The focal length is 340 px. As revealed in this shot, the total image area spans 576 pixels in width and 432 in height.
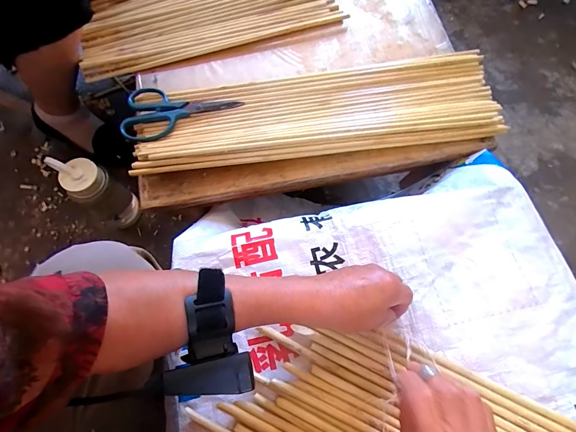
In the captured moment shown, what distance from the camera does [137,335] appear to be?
24.2 cm

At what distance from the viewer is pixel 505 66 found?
80.7 cm

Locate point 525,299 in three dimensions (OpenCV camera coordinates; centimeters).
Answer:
(26.7, 9.4, 37.8)

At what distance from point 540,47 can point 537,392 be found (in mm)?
846

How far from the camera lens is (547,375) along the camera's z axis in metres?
0.353

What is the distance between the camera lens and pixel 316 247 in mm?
404

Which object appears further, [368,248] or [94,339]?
[368,248]

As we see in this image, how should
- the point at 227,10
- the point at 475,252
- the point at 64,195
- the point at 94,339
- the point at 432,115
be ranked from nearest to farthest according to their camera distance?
the point at 94,339 → the point at 475,252 → the point at 432,115 → the point at 227,10 → the point at 64,195

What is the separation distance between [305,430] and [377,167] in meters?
0.356

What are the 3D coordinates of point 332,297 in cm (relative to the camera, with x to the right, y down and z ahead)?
(3.9, 7.0, 28.8)

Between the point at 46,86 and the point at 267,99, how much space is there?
0.434 metres

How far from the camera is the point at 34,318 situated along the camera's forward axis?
202mm

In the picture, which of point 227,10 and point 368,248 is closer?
point 368,248

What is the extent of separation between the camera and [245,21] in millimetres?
598

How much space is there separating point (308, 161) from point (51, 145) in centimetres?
66.5

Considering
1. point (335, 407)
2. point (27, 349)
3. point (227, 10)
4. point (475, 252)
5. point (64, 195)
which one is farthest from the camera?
point (64, 195)

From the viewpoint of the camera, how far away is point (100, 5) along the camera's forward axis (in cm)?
61.9

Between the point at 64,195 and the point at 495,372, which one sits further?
the point at 64,195

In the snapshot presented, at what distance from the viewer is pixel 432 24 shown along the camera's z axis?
58.5 centimetres

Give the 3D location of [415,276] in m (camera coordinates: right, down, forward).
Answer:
(0.147, 0.069, 0.386)

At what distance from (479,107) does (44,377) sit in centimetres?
59.2

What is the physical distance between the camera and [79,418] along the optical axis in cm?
56.6

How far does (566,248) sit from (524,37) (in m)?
0.533
